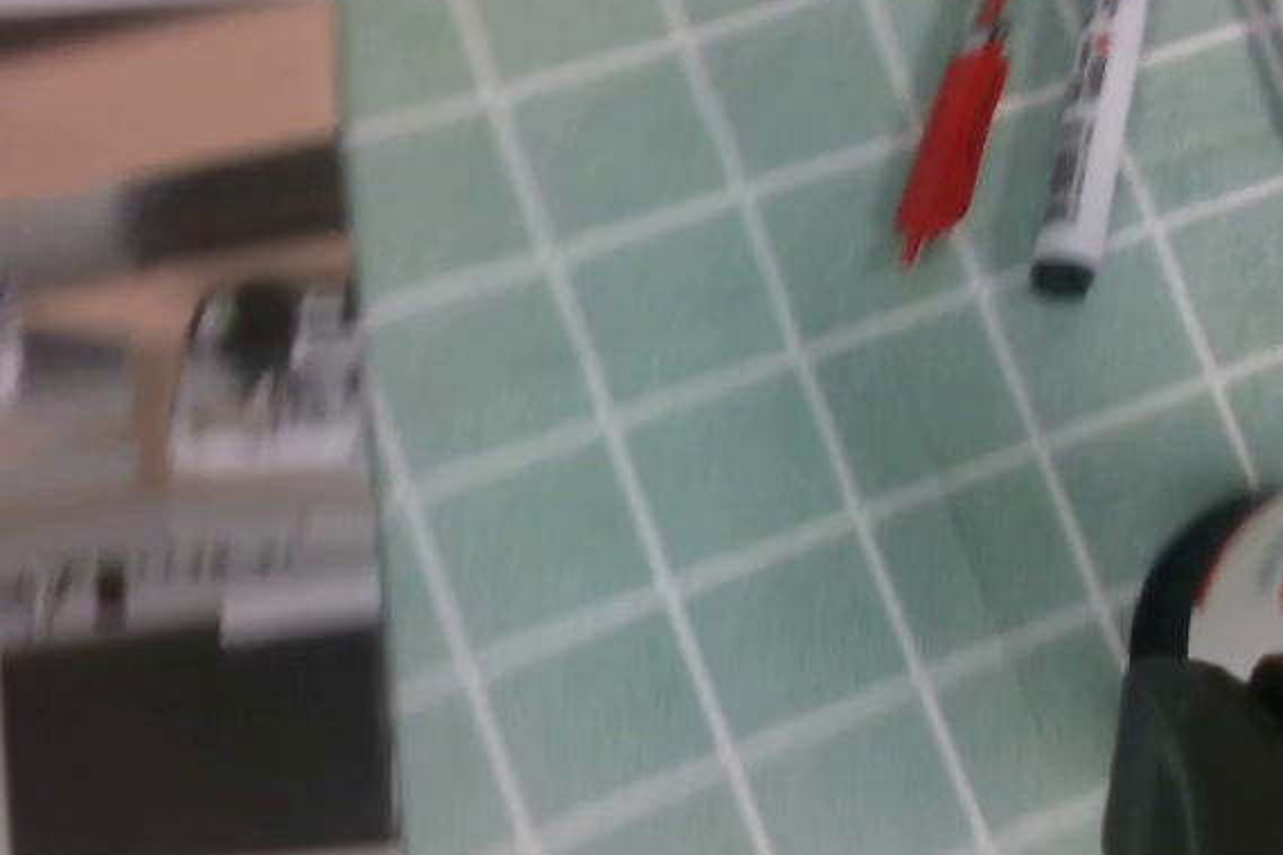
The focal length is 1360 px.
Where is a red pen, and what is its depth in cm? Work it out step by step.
Location: (934, 206)
Edges: (944, 78), (999, 97)
Span in pixels = sqrt((999 - 944)**2 + (97 - 78)**2) = 58 px
Real span ~ 1.4 cm
Distance from the camera = focal length * real span / span in pixels = 1360 * 1.4 / 58 = 32.8 cm
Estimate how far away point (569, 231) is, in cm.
31.8
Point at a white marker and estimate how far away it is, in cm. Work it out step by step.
Location: (1110, 48)
Edges: (1068, 97), (1127, 109)
Span in pixels = sqrt((1127 - 1068)**2 + (109 - 97)**2) = 60 px
Real span ~ 1.5 cm
Distance from the camera = focal length * real span / span in pixels = 1360 * 1.5 / 60 = 34.0 cm
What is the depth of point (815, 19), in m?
0.334
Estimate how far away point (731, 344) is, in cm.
32.0
